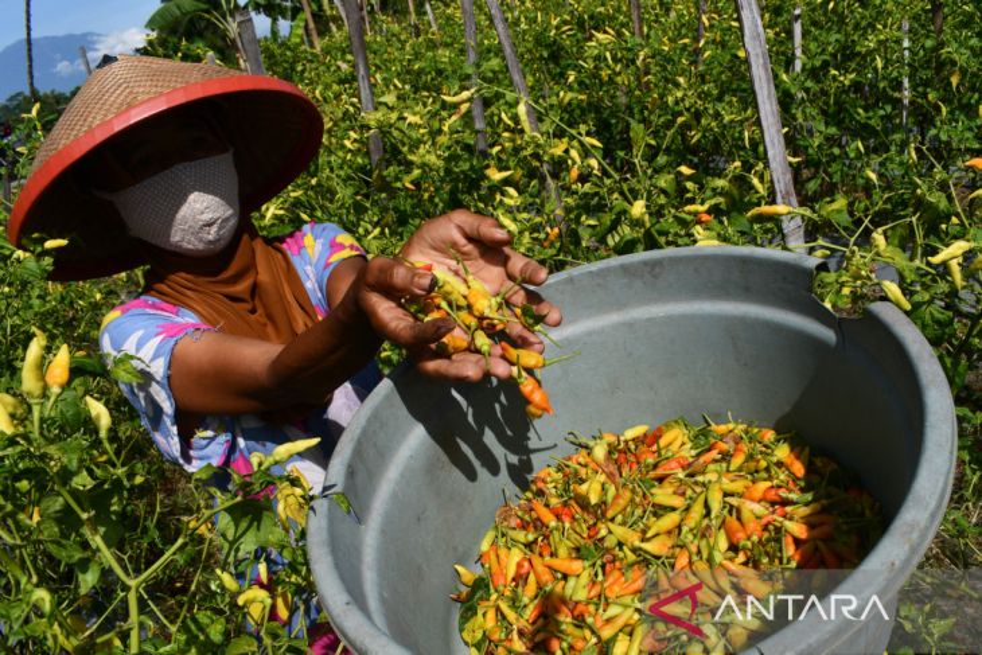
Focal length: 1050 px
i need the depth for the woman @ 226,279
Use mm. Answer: Somewhere near 1306 mm.
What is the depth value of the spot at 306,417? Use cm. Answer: Close to 135.7 cm.
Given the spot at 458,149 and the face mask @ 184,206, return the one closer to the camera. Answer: Should be the face mask @ 184,206.
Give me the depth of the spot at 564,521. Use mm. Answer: 1326 mm.
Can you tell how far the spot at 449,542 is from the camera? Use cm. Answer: It's roughly 129.5 cm from the lens.
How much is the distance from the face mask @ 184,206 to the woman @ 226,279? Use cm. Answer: About 13.3 cm.
